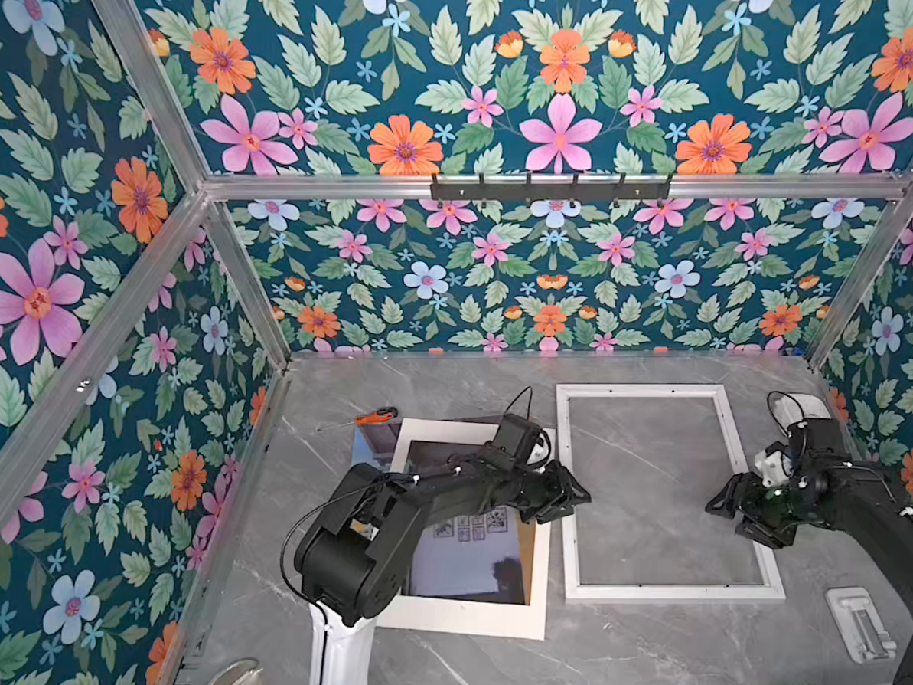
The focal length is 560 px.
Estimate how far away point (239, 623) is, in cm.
87.7
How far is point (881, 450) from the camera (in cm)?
106.4
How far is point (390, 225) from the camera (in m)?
1.016
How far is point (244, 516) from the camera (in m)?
1.005
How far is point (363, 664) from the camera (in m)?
0.625
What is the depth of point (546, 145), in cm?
90.4
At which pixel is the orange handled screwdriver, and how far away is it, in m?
(383, 414), 1.098 m
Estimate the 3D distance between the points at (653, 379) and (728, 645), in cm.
53.8
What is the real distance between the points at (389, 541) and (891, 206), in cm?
100.5
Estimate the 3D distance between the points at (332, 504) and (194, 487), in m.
0.557
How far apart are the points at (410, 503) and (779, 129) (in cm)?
81.6
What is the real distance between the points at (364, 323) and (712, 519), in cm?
79.6
